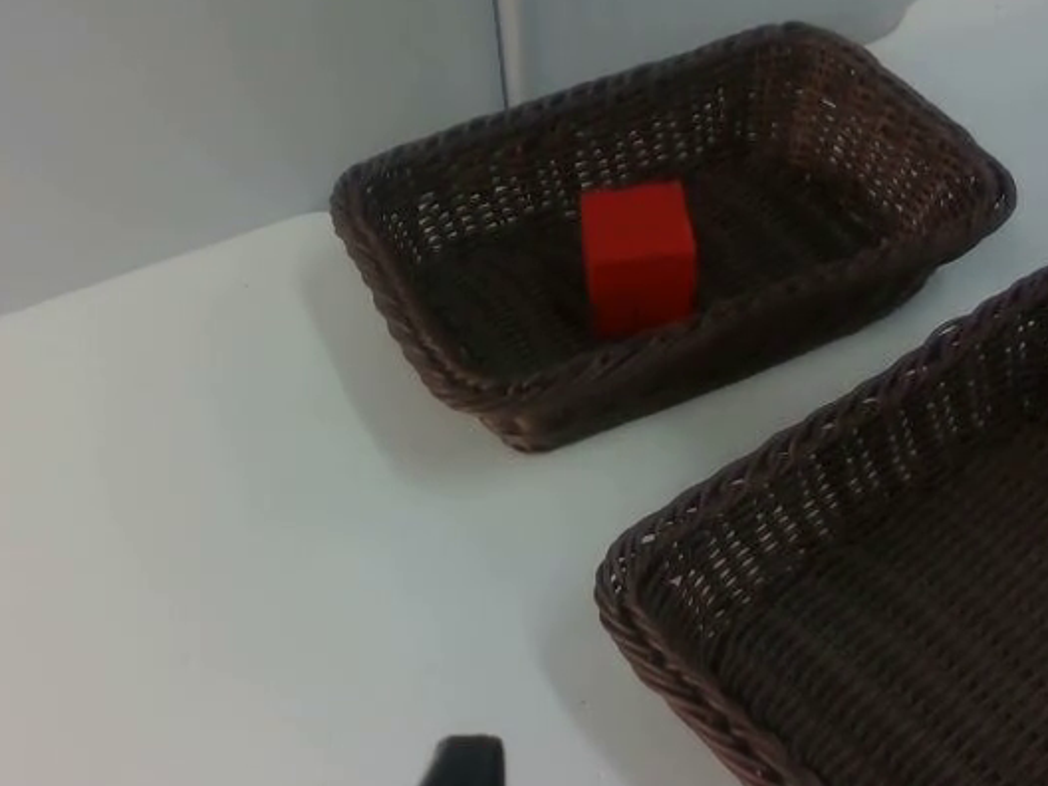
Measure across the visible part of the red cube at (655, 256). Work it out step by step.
True size ≈ 4.9 cm
Edge pixels: (587, 266), (693, 252)
Size in the image = √((693 - 587)² + (266 - 252)²) = 107 px
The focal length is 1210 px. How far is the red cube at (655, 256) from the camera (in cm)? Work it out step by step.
Distance from the camera = focal length · true size / size in the image = 1210 · 4.9 / 107 = 55.4 cm
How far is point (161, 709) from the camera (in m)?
0.50
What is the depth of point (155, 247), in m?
0.68
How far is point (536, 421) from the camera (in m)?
0.54
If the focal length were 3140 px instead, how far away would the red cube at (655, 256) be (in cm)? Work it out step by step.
Distance from the camera = focal length · true size / size in the image = 3140 · 4.9 / 107 = 143.8 cm
